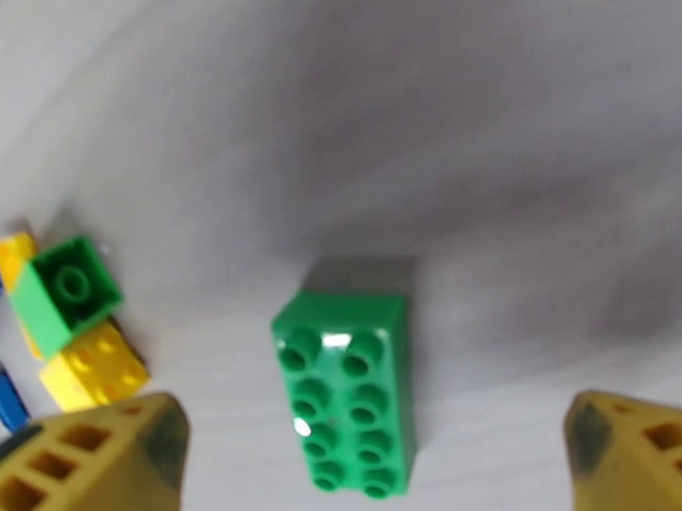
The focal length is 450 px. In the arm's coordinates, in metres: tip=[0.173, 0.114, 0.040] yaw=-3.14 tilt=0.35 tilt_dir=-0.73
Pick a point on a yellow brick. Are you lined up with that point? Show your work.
Yellow brick: pixel (14, 251)
Spot straight below the gripper: (404, 391)
Gap right in the image ≈ -0.181 m
Gap up in the image ≈ 0.013 m
Image right, in the arm's axes = (cos(yaw), sin(yaw)) = (cos(-3.14), sin(-3.14)) = (-1.000, -0.002)
Image up, in the arm's axes = (-sin(yaw), cos(yaw)) = (0.002, -1.000)
Move = gap right × image right + gap up × image up = -0.181 × (-1.000, -0.002) + 0.013 × (0.002, -1.000) = (0.181, -0.013) m
Target = tip + move = (0.173, 0.114) + (0.181, -0.013) = (0.354, 0.101) m
Length of the move = √(0.181² + (-0.013)²) = 0.181 m
Lined up (within 0.02 m)? 0.181 ≥ 0.02, so no
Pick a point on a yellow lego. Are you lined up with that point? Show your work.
Yellow lego: pixel (97, 371)
Spot straight below the gripper: (404, 391)
Gap right in the image ≈ -0.114 m
Gap up in the image ≈ -0.022 m (as if seen from straight overhead; perspective puts the point's pixel above the landing spot)
Image right, in the arm's axes = (cos(yaw), sin(yaw)) = (cos(-3.14), sin(-3.14)) = (-1.000, -0.002)
Image up, in the arm's axes = (-sin(yaw), cos(yaw)) = (0.002, -1.000)
Move = gap right × image right + gap up × image up = -0.114 × (-1.000, -0.002) + (-0.022) × (0.002, -1.000) = (0.114, 0.022) m
Target = tip + move = (0.173, 0.114) + (0.114, 0.022) = (0.287, 0.136) m
Length of the move = √(0.114² + 0.022²) = 0.116 m
Lined up (within 0.02 m)? 0.116 ≥ 0.02, so no
